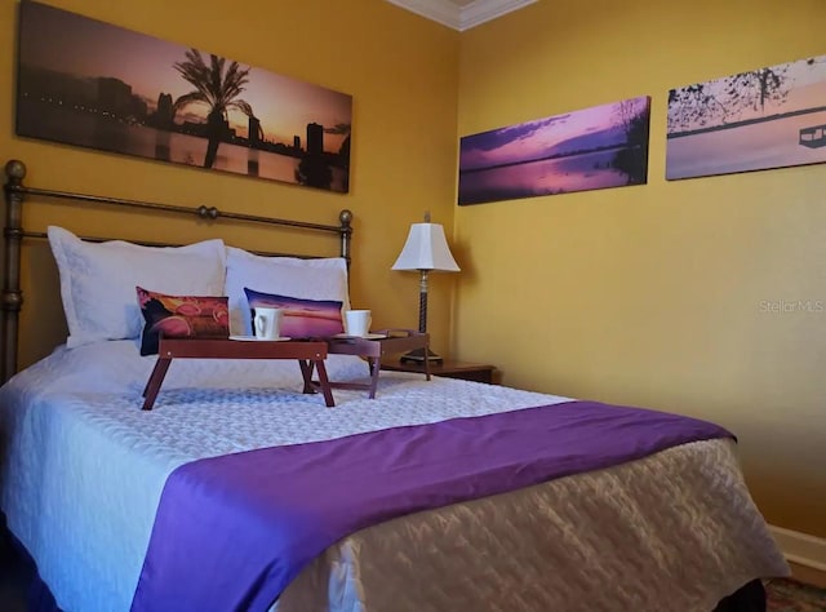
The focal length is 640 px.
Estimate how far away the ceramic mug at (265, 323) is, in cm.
189.9
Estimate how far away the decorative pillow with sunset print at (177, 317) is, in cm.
196.4
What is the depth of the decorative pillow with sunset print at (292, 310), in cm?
232.6
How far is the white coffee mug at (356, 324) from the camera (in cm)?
221.5
